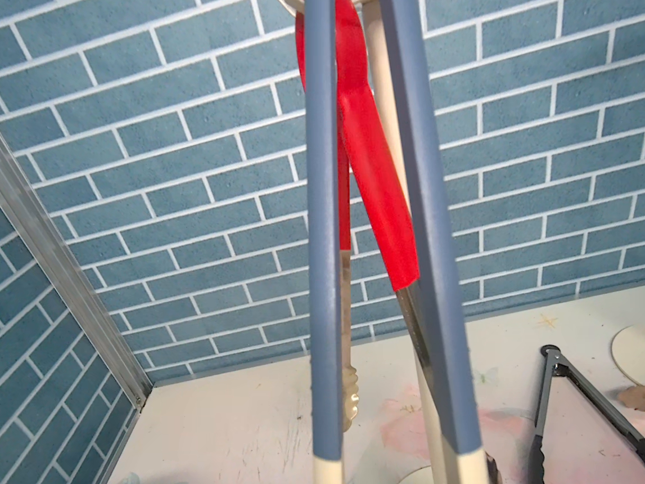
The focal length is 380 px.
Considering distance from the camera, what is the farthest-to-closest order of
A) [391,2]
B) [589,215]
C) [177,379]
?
[177,379], [589,215], [391,2]

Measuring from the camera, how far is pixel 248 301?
0.622 m

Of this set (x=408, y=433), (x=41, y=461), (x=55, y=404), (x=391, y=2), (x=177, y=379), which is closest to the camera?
(x=391, y=2)

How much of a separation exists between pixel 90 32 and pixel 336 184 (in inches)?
21.12

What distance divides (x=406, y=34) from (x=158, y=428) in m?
0.617

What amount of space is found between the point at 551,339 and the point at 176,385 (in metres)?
0.588

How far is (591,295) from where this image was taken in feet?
1.879

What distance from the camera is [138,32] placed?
0.481m

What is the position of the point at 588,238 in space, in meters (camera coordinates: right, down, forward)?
(0.409, -0.002, 0.575)

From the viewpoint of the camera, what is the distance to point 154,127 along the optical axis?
0.521m

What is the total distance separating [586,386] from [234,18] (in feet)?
1.871

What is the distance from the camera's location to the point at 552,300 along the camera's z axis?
57.6cm

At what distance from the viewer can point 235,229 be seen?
0.574 metres

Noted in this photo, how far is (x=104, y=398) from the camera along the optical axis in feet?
1.999

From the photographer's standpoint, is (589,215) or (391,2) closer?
(391,2)

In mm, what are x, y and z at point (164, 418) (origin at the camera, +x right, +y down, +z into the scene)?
(-243, 256, 561)

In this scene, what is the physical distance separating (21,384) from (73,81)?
367 mm

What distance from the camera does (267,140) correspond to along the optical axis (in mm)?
525

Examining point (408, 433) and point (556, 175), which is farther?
point (556, 175)

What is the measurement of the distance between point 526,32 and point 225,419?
0.610 m

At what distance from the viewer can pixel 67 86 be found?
0.504m

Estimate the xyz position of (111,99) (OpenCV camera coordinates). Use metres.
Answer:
(-0.267, -0.165, 0.509)

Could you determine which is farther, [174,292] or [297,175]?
[174,292]
